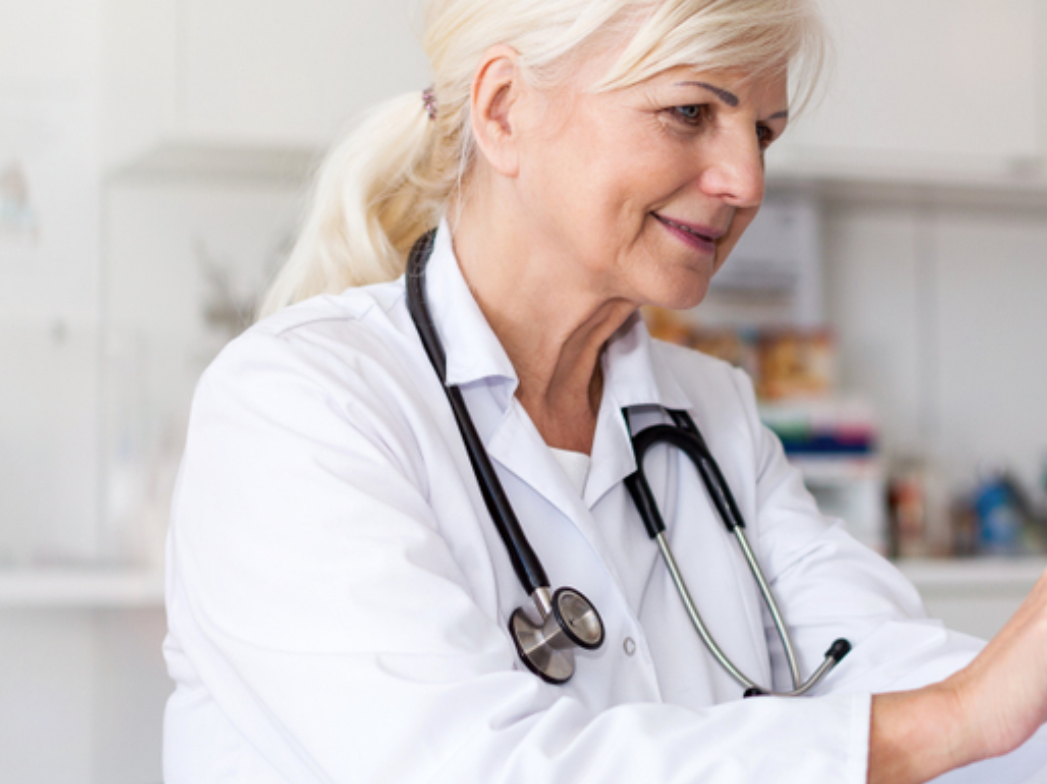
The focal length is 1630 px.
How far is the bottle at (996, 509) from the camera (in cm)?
321.7
